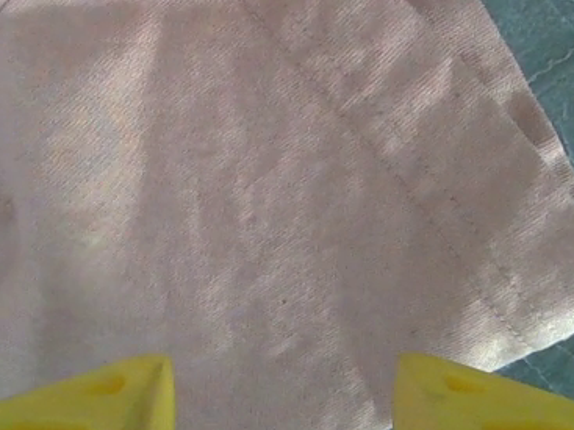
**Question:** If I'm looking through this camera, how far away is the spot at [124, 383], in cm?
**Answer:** Around 8.1cm

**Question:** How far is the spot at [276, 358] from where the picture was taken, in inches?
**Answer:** Around 6.2in

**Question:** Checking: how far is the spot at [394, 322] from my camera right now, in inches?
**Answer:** Around 5.9in

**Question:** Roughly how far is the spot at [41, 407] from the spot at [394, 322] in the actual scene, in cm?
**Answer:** Around 9.3cm

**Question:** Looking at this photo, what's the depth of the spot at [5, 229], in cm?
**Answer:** Around 16.0cm

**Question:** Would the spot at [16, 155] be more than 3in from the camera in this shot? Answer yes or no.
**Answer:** Yes

